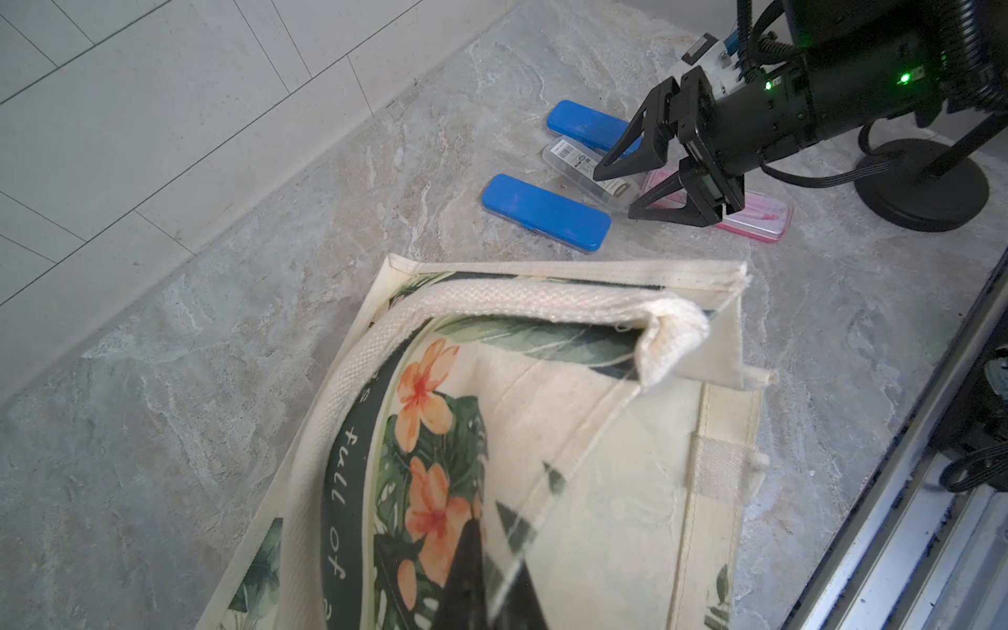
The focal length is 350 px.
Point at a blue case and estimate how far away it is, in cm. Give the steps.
Position in the image: (541, 211)
Opposite edges: (486, 188), (605, 236)
Size in pixels = √((605 − 486)² + (236 − 188)²) = 128 px
Physical size ≈ 15.9 cm
Distance from the camera = focal length × physical size ÷ size in pixels = 350 × 15.9 ÷ 128 = 43.5 cm
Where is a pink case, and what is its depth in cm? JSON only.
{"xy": [761, 221], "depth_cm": 40.1}
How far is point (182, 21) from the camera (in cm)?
36.9
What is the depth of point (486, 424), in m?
0.101
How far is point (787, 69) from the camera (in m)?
0.252
